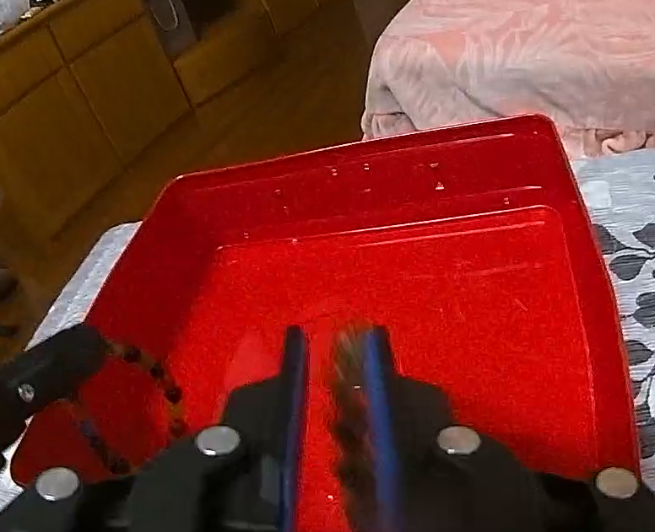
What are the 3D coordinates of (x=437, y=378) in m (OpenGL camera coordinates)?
(0.054, -0.056, -0.248)

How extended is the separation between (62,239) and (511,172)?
5.205ft

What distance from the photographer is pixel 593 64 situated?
54.2cm

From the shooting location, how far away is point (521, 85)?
60.1cm

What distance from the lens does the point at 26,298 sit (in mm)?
1402

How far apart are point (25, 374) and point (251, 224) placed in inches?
9.02

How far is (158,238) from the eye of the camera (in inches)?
12.54

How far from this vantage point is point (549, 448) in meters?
0.200

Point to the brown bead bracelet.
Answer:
(354, 424)

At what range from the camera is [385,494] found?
77 millimetres

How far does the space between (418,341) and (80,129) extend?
1.547 m

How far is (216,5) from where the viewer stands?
2062 millimetres

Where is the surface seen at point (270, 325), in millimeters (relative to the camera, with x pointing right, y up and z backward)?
(-34, -36, -310)

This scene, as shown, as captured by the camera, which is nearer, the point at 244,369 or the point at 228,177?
the point at 244,369

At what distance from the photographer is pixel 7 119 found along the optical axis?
1266mm

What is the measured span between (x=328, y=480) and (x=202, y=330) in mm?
141

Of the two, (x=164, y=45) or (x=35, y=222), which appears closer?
(x=35, y=222)

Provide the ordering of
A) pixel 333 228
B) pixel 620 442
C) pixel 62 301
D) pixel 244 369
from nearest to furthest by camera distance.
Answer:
1. pixel 620 442
2. pixel 244 369
3. pixel 333 228
4. pixel 62 301
